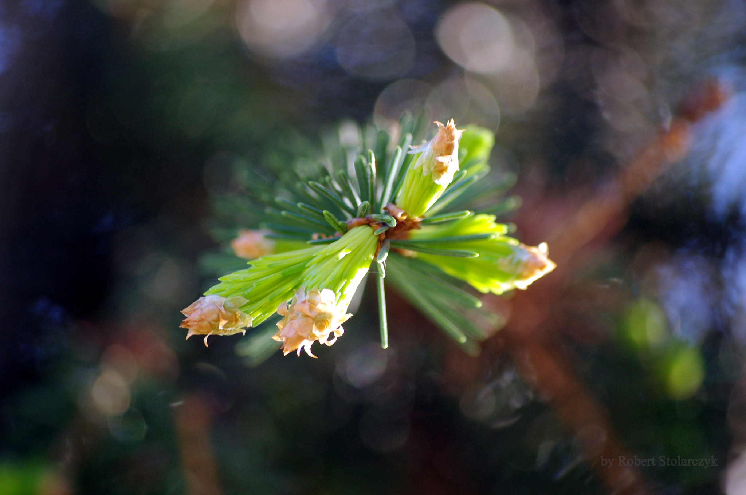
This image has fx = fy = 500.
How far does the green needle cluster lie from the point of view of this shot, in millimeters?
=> 63
